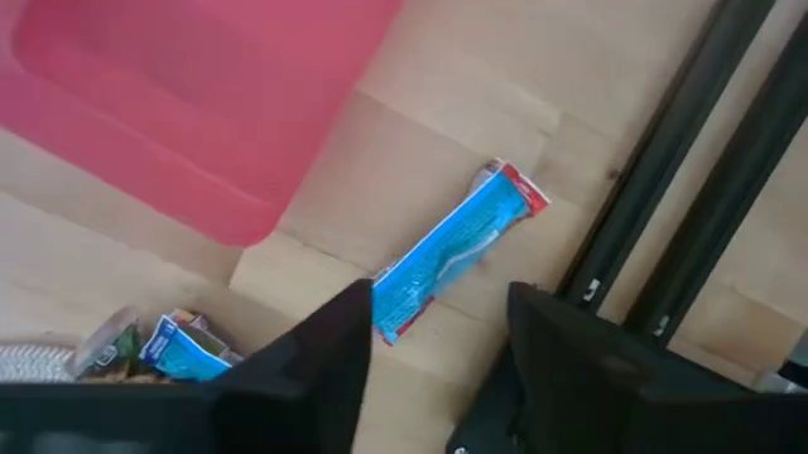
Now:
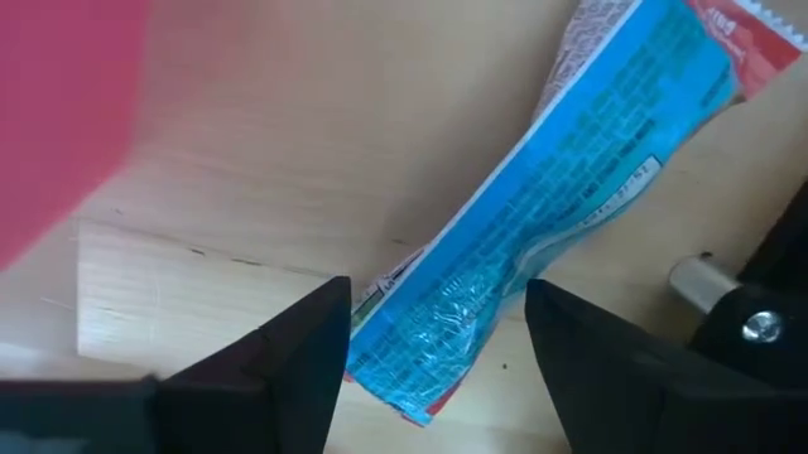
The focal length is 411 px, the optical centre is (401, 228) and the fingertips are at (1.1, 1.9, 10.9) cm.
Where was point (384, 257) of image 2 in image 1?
[387, 261]
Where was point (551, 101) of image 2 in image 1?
[460, 204]
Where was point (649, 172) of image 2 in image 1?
[495, 234]
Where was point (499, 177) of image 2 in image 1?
[437, 229]
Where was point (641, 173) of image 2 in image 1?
[492, 234]
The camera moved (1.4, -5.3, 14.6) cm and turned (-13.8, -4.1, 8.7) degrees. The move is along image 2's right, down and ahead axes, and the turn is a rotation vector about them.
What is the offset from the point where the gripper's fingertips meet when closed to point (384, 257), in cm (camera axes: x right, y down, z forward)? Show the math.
In image 1: (387, 261)
Lens distortion: small
Corrected for the turn = (387, 261) rotated by (13.8, 4.1, -8.7) degrees = (414, 161)
Disparity in y = 161 − 257 = -96 px
Pixels from centre = 161 − 228 = -67 px
Depth = (focal length × move down − pixels from centre × move ahead) / disparity = (411 × (-5.3) − (-67) × 14.6) / (-96) = (-2178.3 − (-978.2)) / (-96) = -1200.1 / (-96) = 12.5 cm
Right of the camera = (x − centre x) × depth / focal length = (384 − 401) × 12.5 / 411 = -0.5 cm
Down from the camera = (y − centre y) × depth / focal length = (257 − 228) × 12.5 / 411 = 0.9 cm
From the fingertips = (right, down, depth) − fingertips = (-0.5, 0.9, 12.5) − (1.1, 1.9, 10.9) = (-1.6, -1.0, 1.6) cm
If I closed now, would that point be between the fingertips? no
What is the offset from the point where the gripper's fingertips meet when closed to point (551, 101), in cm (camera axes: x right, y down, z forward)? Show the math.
In image 1: (460, 204)
Lens distortion: small
Corrected for the turn = (460, 204) rotated by (13.8, 4.1, -8.7) degrees = (482, 89)
Disparity in x = 482 − 551 = -69 px
Pixels from centre = 482 − 401 = 81 px
Depth = (focal length × move right − pixels from centre × move ahead) / disparity = (411 × 1.4 − 81 × 14.6) / (-69) = (575.4 − 1182.6) / (-69) = -607.2 / (-69) = 8.8 cm
Right of the camera = (x − centre x) × depth / focal length = (551 − 401) × 8.8 / 411 = 3.2 cm
Down from the camera = (y − centre y) × depth / focal length = (101 − 228) × 8.8 / 411 = -2.7 cm
From the fingertips = (right, down, depth) − fingertips = (3.2, -2.7, 8.8) − (1.1, 1.9, 10.9) = (2.1, -4.6, -2.1) cm
If I closed now, would that point be between the fingertips? no
